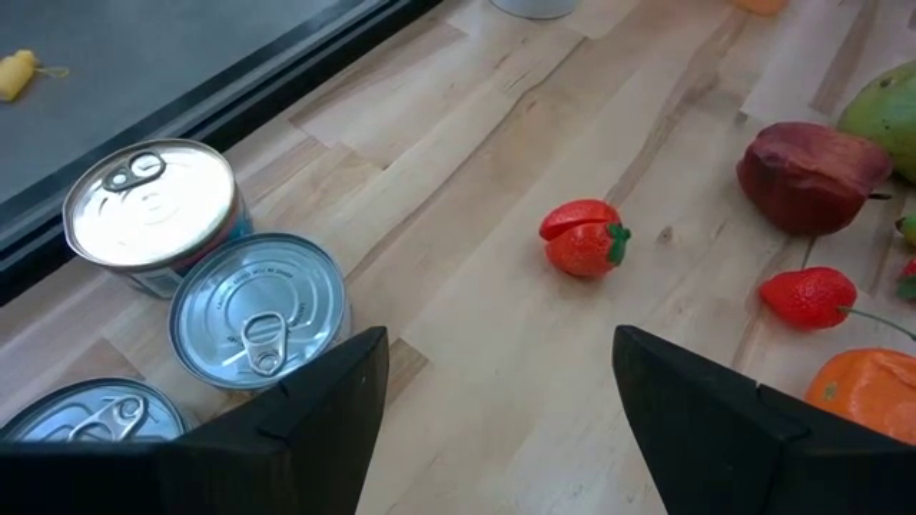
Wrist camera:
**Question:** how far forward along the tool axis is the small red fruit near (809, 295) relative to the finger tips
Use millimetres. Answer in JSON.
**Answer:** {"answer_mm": 140}

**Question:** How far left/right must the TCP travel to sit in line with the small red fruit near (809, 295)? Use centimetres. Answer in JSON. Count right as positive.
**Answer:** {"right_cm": 18.5}

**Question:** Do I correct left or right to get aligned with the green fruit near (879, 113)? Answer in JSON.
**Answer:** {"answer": "right"}

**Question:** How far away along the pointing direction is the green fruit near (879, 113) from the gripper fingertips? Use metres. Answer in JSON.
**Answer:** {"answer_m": 0.243}

